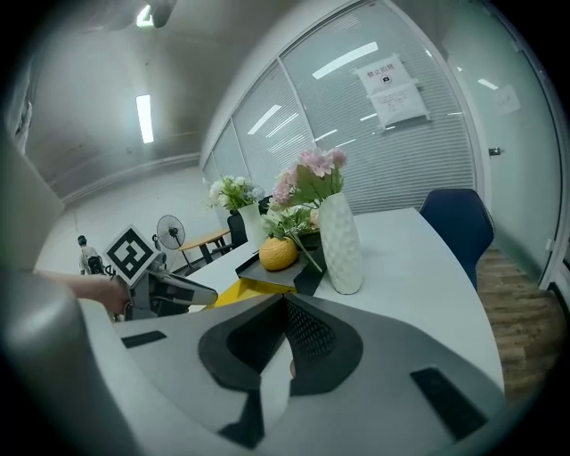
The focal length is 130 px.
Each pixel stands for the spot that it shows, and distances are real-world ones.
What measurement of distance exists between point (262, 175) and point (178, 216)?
2894mm

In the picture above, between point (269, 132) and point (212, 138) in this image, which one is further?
point (212, 138)

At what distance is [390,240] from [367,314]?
1.413ft

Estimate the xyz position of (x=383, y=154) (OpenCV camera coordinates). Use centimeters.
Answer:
(67.1, -49.1, 73.5)

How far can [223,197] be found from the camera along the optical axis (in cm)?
40.9

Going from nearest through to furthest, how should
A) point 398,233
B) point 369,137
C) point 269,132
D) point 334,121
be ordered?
point 398,233
point 369,137
point 334,121
point 269,132

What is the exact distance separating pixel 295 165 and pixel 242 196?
263 millimetres

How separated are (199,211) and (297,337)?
4.055 metres

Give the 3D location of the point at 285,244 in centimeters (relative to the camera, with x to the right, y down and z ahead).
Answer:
(0.0, 4.4, 32.2)

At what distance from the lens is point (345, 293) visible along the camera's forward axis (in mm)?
254

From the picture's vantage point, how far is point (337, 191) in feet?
0.797

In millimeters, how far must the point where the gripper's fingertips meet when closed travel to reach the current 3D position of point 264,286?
286

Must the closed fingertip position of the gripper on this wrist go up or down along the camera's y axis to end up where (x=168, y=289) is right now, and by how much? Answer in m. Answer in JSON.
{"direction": "down", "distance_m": 0.041}

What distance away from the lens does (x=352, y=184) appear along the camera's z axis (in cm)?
97.4

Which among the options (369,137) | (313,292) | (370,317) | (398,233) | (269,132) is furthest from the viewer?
(269,132)

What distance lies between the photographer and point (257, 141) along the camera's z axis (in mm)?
1473

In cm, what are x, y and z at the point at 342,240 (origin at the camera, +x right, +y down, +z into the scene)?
(10.0, 2.6, 22.3)

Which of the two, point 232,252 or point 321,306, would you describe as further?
point 232,252

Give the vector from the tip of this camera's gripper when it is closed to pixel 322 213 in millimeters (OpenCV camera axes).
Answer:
(73, -76, 125)

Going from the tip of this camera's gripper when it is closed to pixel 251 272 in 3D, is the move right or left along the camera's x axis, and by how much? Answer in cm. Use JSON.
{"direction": "left", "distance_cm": 8.6}

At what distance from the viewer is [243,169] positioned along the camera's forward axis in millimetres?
1892

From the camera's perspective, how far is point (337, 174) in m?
0.237

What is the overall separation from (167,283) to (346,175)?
116.2 cm

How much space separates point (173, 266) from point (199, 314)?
4042mm

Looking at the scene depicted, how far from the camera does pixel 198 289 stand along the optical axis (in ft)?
0.606

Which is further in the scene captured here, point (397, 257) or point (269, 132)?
point (269, 132)

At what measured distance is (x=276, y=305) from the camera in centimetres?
9.5
